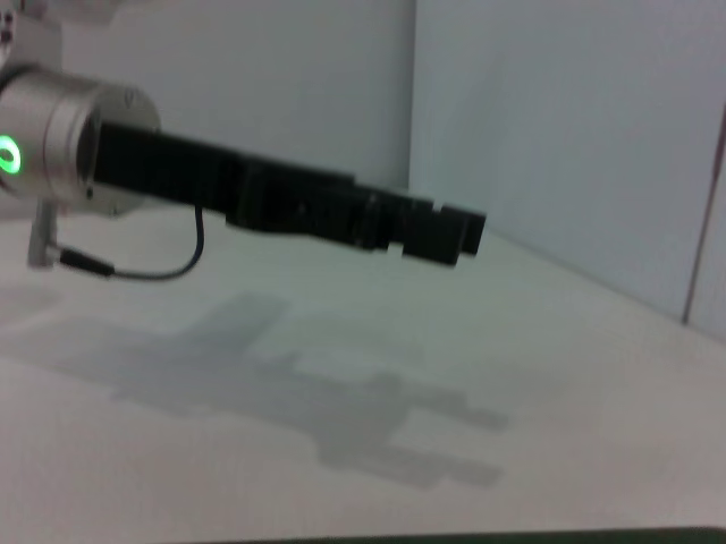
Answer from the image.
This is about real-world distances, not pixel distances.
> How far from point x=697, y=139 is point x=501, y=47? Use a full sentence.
The direct distance between point x=501, y=47 and point x=697, y=139 works out to 8 in.
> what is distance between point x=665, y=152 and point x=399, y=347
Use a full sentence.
The vector from point x=665, y=152 to point x=399, y=347 has a length of 9 in.
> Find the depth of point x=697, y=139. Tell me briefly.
The camera is separated from point x=697, y=139 by 18 in.
